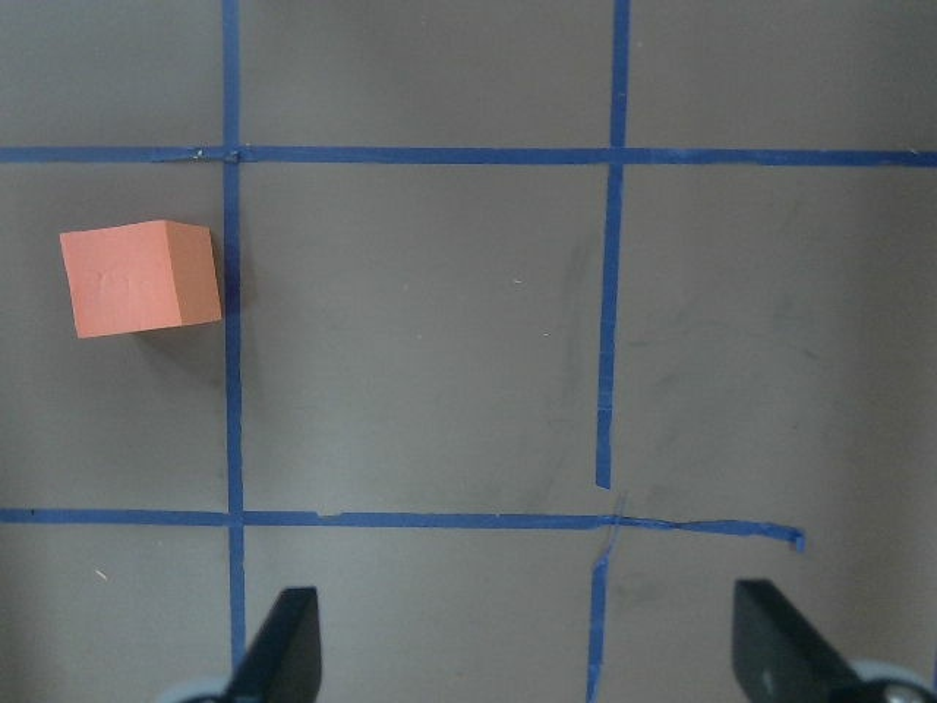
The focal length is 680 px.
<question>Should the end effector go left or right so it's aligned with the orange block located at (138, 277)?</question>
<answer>I'm going with left.</answer>
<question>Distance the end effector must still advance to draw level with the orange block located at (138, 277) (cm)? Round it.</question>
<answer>22 cm or so.</answer>
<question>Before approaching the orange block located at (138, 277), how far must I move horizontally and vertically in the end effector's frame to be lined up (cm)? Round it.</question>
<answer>Move 20 cm left and 8 cm up.</answer>
